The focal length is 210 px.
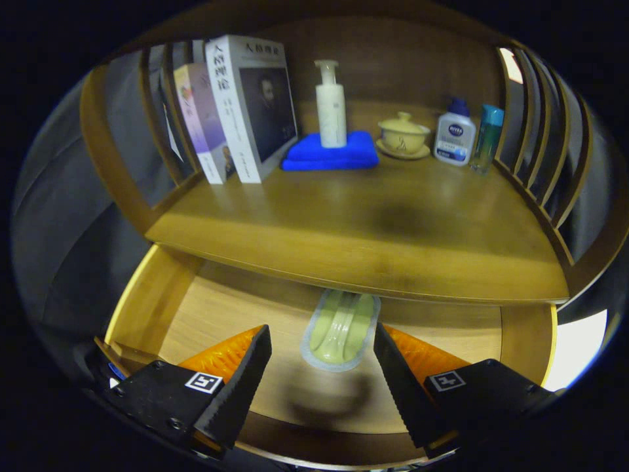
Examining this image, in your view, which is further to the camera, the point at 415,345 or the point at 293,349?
the point at 293,349

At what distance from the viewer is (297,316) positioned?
263 mm

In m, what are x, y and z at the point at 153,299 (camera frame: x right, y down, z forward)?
(-0.233, 0.099, 0.230)

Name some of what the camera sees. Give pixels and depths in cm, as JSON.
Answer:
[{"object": "pale green packet", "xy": [340, 328], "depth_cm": 23.2}, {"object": "blue cloth", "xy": [331, 154], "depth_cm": 27.8}, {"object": "drawer", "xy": [189, 308], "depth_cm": 28.3}, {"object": "pump bottle", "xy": [331, 105], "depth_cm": 26.3}, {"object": "lidded cup", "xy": [403, 134], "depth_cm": 25.1}]

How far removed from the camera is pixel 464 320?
0.209m

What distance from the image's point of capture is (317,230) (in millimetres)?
202

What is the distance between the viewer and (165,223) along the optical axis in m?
0.250

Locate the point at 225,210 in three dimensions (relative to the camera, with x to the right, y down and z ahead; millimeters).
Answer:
(-109, -36, 248)

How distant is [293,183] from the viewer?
10.74 inches

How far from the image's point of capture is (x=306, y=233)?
0.201m

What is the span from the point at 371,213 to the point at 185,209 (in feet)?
0.828

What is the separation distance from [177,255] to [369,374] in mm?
319

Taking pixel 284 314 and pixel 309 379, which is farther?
pixel 284 314

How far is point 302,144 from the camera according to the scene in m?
0.311

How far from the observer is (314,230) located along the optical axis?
0.202m

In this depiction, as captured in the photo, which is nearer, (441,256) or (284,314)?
(441,256)

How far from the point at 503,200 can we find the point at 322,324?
31.4 cm

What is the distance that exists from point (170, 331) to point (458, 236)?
16.36 inches
